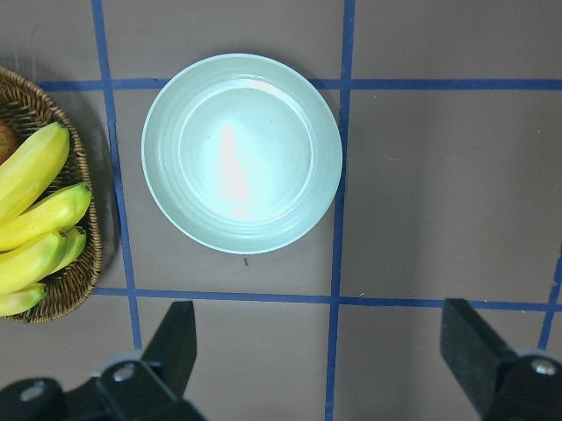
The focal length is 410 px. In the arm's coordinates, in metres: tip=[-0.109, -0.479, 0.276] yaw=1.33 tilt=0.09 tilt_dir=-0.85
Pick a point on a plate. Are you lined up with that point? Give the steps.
Plate: at (242, 144)
Where the gripper would land: (318, 174)
Gap right in the picture ≈ -0.077 m
Gap up in the picture ≈ 0.030 m
Picture right, in the arm's axes = (cos(yaw), sin(yaw)) = (cos(1.33), sin(1.33)) = (0.238, 0.971)
Picture up, in the arm's axes = (-sin(yaw), cos(yaw)) = (-0.971, 0.238)
Move = gap right · picture right + gap up · picture up = -0.077 · (0.238, 0.971) + 0.030 · (-0.971, 0.238) = (-0.047, -0.068) m
Goal = tip + move = (-0.109, -0.479) + (-0.047, -0.068) = (-0.156, -0.547) m
Distance to move = √((-0.047)² + (-0.068)²) = 0.083 m
Lined up (within 0.02 m)? 0.083 ≥ 0.02, so no
